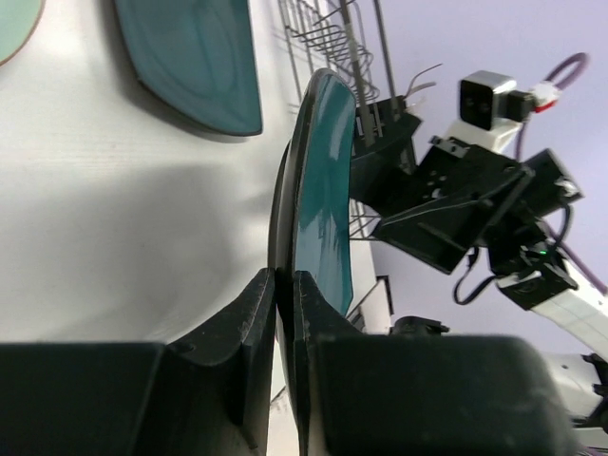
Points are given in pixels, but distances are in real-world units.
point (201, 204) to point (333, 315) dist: 261 mm
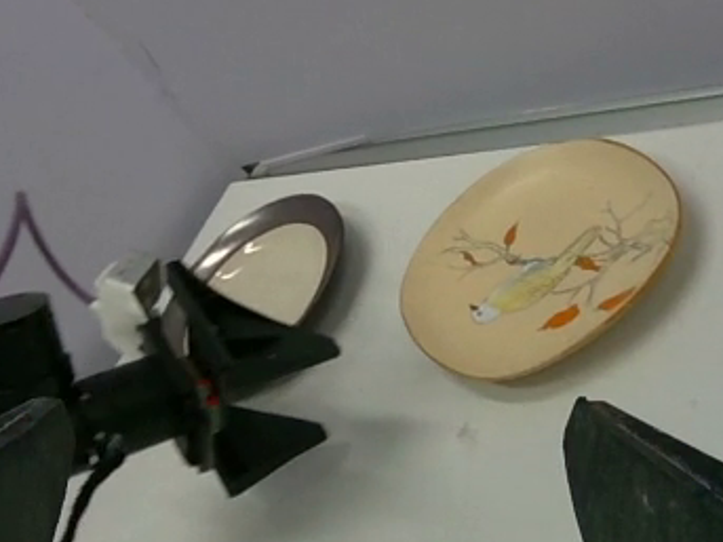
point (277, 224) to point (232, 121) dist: 191 mm
